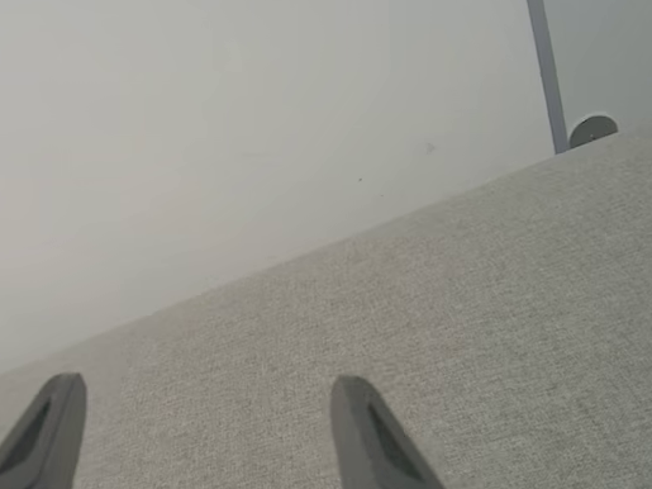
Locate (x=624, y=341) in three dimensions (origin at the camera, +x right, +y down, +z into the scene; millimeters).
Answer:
(111, 38, 257)

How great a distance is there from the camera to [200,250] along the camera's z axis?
2.015 ft

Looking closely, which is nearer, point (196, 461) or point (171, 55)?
point (196, 461)

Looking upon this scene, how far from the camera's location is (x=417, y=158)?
0.618 metres

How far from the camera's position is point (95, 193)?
0.576 meters

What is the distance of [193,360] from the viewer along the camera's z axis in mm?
366

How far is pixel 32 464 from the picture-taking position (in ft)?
0.274

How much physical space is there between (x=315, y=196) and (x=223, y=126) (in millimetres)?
110

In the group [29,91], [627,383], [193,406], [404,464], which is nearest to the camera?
[404,464]

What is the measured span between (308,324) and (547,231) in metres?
0.131

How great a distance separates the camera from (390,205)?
630 mm

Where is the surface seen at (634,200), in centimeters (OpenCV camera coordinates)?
(15.0, -2.0, 34.7)

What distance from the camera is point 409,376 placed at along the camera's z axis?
0.282 meters

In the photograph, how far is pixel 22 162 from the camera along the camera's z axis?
0.553 m

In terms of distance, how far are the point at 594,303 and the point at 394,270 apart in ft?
0.386

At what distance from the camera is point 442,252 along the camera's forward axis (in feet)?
1.232

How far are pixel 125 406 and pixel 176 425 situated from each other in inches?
2.05

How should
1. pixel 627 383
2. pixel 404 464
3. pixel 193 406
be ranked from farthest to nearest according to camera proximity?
pixel 193 406
pixel 627 383
pixel 404 464

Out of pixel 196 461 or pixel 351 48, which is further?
pixel 351 48

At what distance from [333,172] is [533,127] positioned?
0.182 m

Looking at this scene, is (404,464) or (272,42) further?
(272,42)

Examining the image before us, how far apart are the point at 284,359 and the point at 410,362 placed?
0.237 feet

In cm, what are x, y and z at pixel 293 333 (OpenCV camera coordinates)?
(-1.8, 5.0, 35.2)
